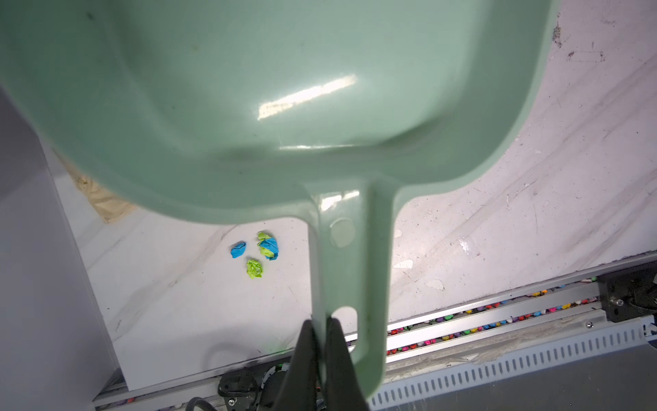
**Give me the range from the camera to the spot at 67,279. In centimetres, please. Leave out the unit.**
35.9

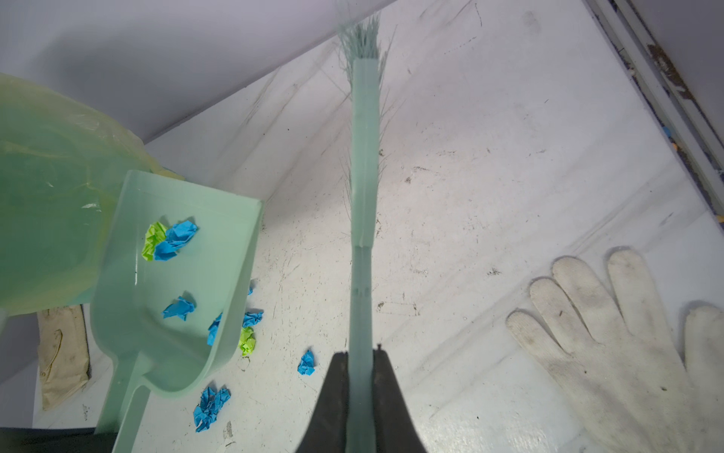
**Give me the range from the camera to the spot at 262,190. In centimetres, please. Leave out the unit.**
42.0

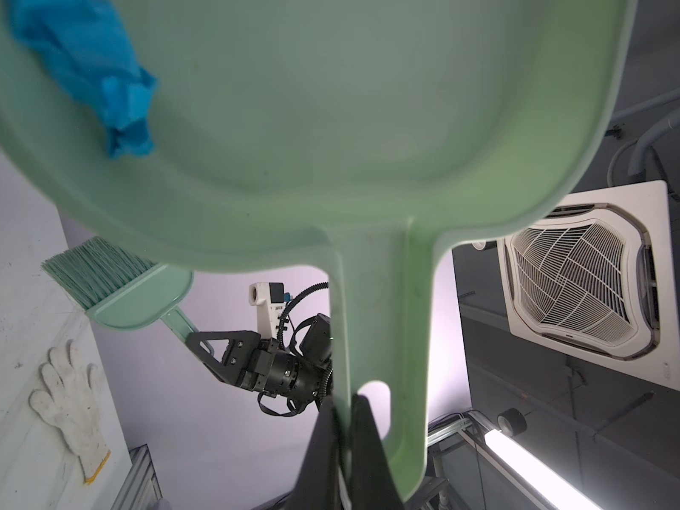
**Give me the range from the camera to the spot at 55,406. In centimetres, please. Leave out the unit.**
45.0

